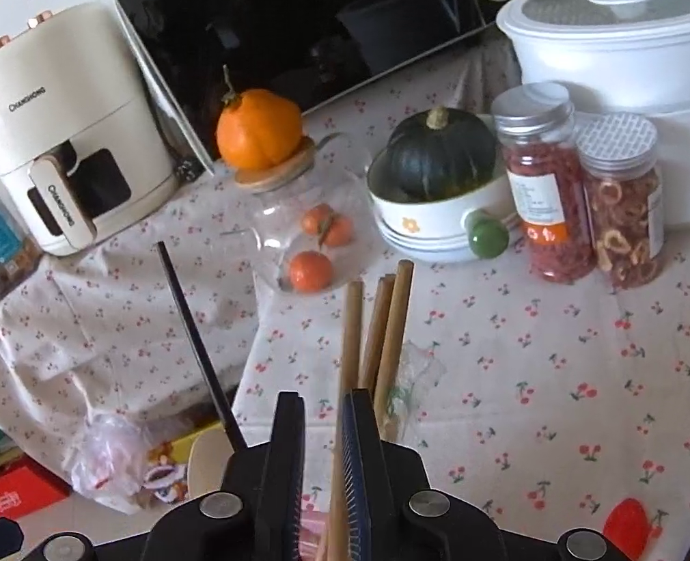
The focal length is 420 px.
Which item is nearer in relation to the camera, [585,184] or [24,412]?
[585,184]

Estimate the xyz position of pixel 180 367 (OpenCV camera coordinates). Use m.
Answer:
(-0.221, 0.118, 0.652)

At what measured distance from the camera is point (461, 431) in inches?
12.65

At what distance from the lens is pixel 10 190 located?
0.561 meters

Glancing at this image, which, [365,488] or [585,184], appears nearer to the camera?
[365,488]

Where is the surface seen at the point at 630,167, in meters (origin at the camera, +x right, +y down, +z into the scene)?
(0.185, -0.071, 0.283)

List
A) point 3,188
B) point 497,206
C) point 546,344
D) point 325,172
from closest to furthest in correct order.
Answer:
point 546,344
point 497,206
point 325,172
point 3,188

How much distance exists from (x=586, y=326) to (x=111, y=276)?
54.9 cm

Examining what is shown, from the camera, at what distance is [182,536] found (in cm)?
6.8

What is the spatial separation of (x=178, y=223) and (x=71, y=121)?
7.49 inches

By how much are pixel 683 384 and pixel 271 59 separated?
497 millimetres

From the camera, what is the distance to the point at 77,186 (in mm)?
546

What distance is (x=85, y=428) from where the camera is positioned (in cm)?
69.0

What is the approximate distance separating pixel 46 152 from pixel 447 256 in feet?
1.566

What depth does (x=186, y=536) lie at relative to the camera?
68 mm

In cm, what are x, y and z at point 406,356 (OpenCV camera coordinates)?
(4.8, 6.0, 39.3)

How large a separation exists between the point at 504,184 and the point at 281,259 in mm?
228

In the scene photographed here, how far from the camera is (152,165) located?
60.4cm

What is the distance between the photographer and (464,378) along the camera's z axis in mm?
354

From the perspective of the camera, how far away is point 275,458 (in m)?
0.092

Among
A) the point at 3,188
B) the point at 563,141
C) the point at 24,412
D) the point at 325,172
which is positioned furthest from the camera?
the point at 24,412

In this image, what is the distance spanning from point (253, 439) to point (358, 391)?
0.295 meters

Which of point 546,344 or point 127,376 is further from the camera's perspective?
point 127,376
